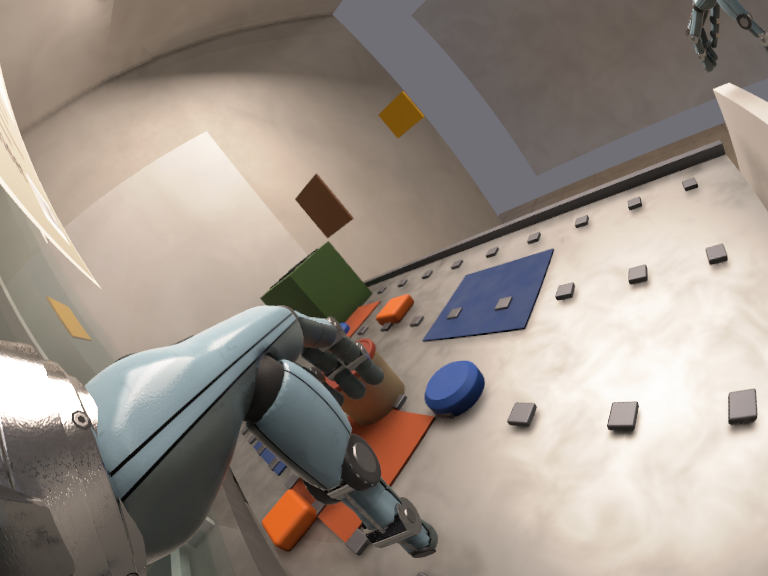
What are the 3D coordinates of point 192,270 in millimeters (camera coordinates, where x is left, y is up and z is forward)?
(747, 68, 1124)

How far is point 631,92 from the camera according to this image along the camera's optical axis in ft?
8.648

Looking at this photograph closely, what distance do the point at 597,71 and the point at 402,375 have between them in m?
4.377

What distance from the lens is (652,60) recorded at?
2.192 meters

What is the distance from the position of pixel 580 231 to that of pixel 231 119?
2085 millimetres

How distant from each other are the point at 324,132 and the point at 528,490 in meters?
2.387

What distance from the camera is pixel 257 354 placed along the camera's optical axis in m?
0.099

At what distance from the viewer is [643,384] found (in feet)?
0.674

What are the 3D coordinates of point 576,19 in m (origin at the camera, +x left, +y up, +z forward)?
(-2.265, 3.159, 2.435)

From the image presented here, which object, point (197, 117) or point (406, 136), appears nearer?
point (197, 117)

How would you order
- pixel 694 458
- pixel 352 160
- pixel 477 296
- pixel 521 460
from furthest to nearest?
pixel 352 160 > pixel 477 296 > pixel 521 460 > pixel 694 458

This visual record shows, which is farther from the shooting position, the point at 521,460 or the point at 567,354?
the point at 567,354

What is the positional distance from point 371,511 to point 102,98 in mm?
2437

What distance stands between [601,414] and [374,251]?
6.617 feet

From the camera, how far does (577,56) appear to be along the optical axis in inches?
108.91

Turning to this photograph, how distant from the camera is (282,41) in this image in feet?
6.837

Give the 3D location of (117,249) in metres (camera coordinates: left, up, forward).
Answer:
(1.020, 0.147, 0.954)

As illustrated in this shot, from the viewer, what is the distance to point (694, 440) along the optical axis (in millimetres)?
135

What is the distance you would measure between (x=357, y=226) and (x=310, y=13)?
2226mm

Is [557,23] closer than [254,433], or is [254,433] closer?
[254,433]

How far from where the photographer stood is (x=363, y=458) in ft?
0.362

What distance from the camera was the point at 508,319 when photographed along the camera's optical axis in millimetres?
421

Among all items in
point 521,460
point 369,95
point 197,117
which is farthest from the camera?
point 369,95
